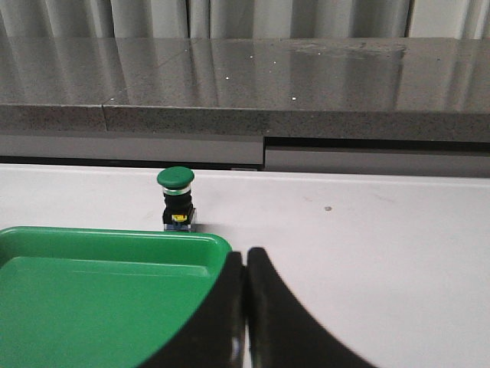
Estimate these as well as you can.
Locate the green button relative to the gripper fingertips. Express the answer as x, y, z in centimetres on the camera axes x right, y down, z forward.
(-6.9, -3.0, 27.0)
